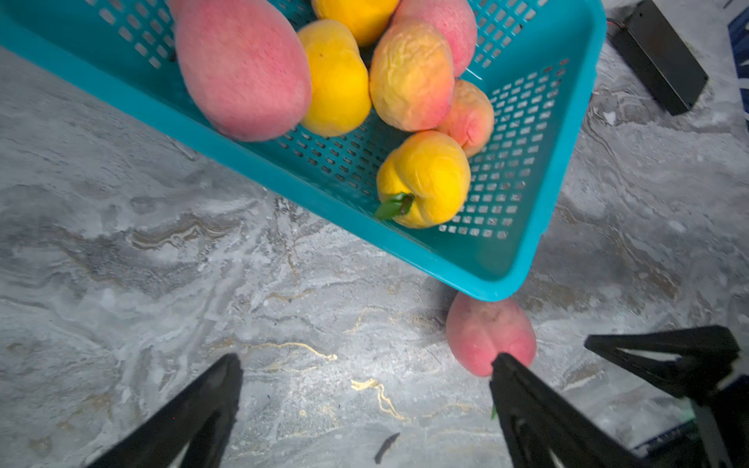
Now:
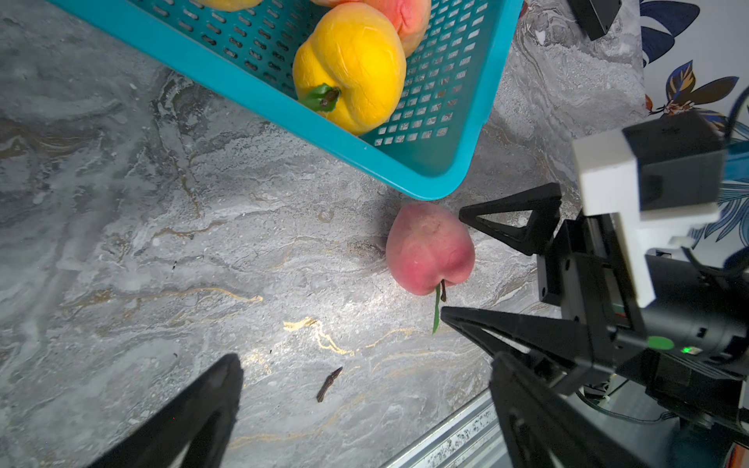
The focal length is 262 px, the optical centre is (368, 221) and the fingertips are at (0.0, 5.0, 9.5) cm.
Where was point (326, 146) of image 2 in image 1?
[393, 251]
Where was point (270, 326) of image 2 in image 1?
[341, 383]
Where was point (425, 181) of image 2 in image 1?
[486, 284]
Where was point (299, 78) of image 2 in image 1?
[381, 186]
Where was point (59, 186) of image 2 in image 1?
[213, 259]
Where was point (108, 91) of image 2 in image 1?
[249, 193]
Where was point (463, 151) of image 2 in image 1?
[523, 257]
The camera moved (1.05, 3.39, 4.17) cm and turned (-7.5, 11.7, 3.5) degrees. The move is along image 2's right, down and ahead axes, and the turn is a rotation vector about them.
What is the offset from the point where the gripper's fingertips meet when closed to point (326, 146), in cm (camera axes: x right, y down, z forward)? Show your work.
Same point in image 1: (393, 251)
Lens distortion: small, but non-square pixels can throw off triangulation
Estimated depth ≈ 12.8 cm
Right of the camera ≈ -2.1 cm
Down from the camera ≈ -3.5 cm
Offset = (right, down, depth) − fingertips = (-2.1, -3.5, 12.8) − (0.0, 5.0, 9.5) = (-2.1, -8.5, 3.3) cm
Between the fingers? no
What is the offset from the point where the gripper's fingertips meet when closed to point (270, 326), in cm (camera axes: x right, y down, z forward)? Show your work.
Same point in image 1: (341, 383)
Lens distortion: small, but non-square pixels can throw off triangulation
Estimated depth ≈ 22.0 cm
Right of the camera ≈ -8.2 cm
Down from the camera ≈ 8.3 cm
Offset = (right, down, depth) − fingertips = (-8.2, 8.3, 22.0) − (0.0, 5.0, 9.5) = (-8.2, 3.3, 12.5) cm
Between the fingers? no
